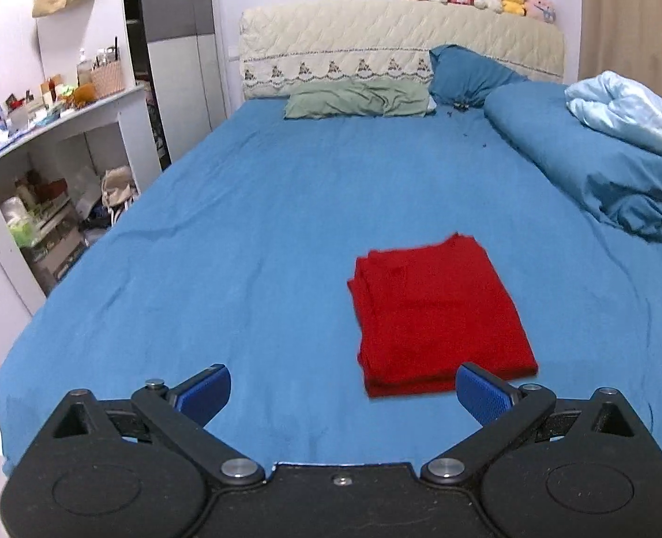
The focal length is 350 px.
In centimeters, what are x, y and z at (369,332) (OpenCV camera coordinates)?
(4.9, 8.1, 43.6)

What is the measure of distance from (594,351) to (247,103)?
1768 mm

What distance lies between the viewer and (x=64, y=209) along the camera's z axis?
3.325 feet

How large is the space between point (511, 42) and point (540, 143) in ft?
3.499

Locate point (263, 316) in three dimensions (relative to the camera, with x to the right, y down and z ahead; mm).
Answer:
(-98, 67, 491)

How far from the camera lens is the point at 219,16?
158.4cm

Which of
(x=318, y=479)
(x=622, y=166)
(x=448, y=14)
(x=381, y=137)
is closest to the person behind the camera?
(x=318, y=479)

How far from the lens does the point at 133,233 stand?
2.272 feet

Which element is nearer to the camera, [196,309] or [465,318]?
[465,318]

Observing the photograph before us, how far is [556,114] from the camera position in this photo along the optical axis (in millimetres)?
832

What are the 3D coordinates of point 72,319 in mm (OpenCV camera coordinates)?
(-463, 83, 488)

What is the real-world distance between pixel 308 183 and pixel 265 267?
1.111 ft

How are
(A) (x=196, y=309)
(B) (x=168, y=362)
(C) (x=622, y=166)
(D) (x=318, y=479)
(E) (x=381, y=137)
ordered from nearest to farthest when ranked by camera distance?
(D) (x=318, y=479) < (B) (x=168, y=362) < (A) (x=196, y=309) < (C) (x=622, y=166) < (E) (x=381, y=137)

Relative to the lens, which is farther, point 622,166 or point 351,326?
point 622,166

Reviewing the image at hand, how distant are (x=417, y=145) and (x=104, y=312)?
3.213ft

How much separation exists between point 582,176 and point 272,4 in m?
1.805

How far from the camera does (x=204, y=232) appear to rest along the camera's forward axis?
685 millimetres

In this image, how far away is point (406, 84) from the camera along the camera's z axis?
1.389m

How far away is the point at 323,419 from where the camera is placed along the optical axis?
0.354 metres

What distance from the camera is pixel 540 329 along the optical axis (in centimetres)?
42.8

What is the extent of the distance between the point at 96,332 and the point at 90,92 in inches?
36.65

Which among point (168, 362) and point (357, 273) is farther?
point (357, 273)

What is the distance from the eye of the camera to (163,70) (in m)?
1.249
